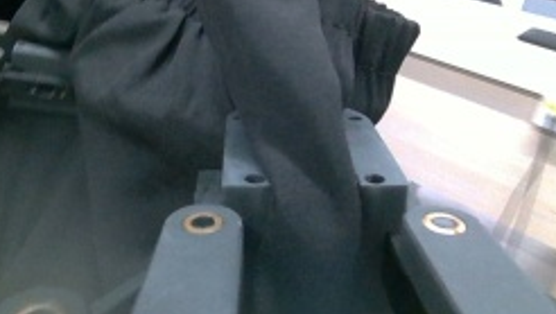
Between the point at 310,134 and the point at 505,89, the greater distance from the camera belongs to the point at 505,89.
Straight-line distance, the point at 267,240 to the point at 505,89: 132.7 centimeters.
Ranking the point at 317,163 and the point at 59,53 by depth, the farther comes out as the point at 59,53.
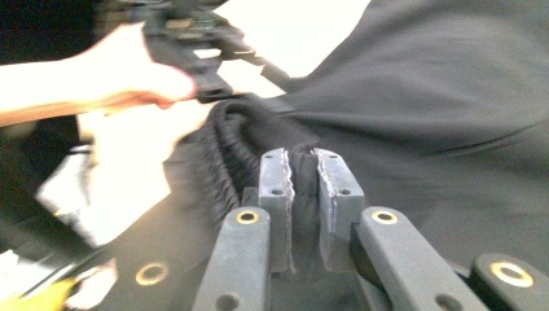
Between the point at 380,249 and the point at 506,206, the greater distance from the camera belongs to the point at 506,206.
Straight-line distance, the point at 380,249 to the point at 284,91: 22.0 centimeters.
Ranking the point at 284,91 and the point at 492,201 by depth, the farther comes out as the point at 284,91.
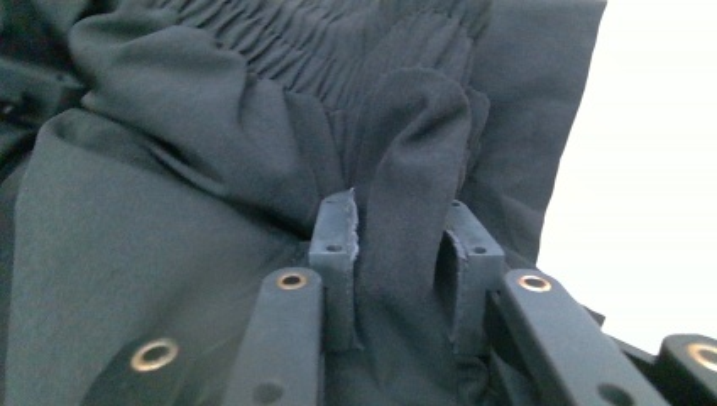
Between the point at 220,70 and the point at 213,166, the greater distance from the camera belongs to the point at 220,70.
Straight-line distance, the point at 362,38 to the point at 173,80: 6.9 centimeters.
Ranking the point at 362,38 and the point at 340,330 by depth, the farther comes out as the point at 362,38.
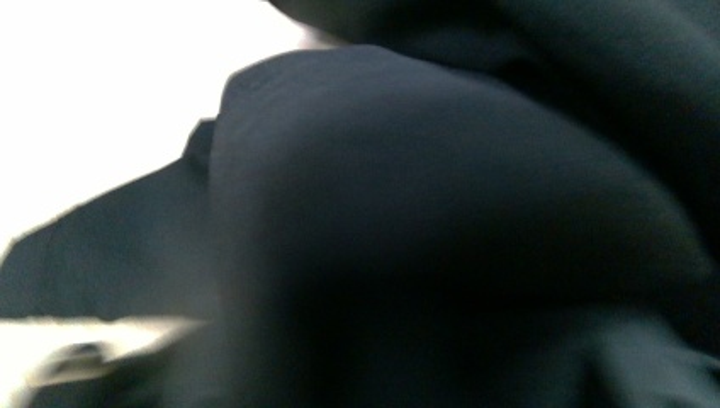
Straight-line distance, the point at 247,41 to the point at 41,29: 14.3 centimeters.
